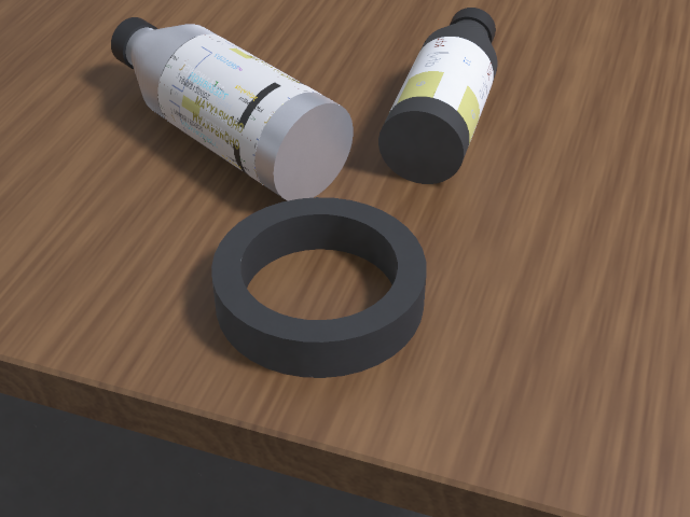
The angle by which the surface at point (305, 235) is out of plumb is 0 degrees.
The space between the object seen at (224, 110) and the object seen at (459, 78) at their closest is 1.4 cm.
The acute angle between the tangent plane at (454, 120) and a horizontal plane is 43 degrees.
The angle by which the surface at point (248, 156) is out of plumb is 4 degrees.
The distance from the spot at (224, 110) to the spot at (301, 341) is 15.8 cm.
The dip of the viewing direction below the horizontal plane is 42 degrees.
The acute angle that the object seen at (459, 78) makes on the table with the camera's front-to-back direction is 17 degrees.
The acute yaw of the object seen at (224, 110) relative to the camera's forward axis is 45 degrees.
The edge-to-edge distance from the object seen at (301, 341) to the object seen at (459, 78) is 5.5 cm.
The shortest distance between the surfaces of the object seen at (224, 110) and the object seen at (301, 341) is 1.5 cm.
